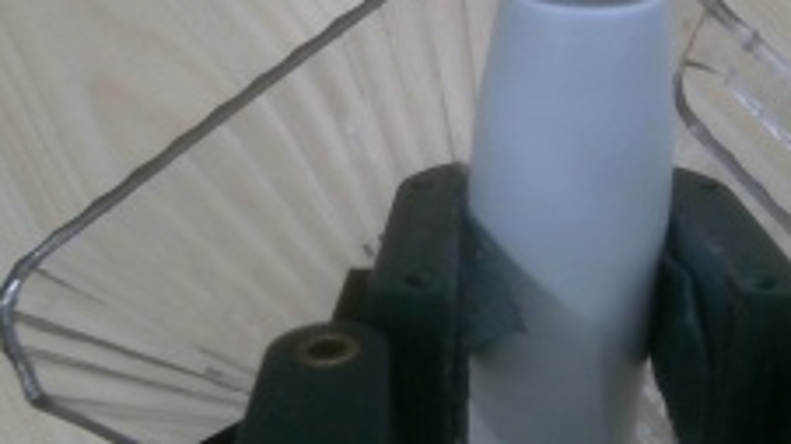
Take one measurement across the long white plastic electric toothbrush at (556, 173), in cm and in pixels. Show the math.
Real span ≈ 2.3 cm
Endpoints: (470, 173), (670, 175)
Span in the image = sqrt((670 - 470)^2 + (175 - 173)^2) = 200 px
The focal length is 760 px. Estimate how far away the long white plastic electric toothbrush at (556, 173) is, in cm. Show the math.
Distance = focal length * real span / span in the image = 760 * 2.3 / 200 = 8.7 cm
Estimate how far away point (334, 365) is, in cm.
6.7
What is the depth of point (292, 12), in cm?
23.1
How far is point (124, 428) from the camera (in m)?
0.186
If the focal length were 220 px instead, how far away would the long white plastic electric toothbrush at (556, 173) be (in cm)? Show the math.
Distance = focal length * real span / span in the image = 220 * 2.3 / 200 = 2.5 cm
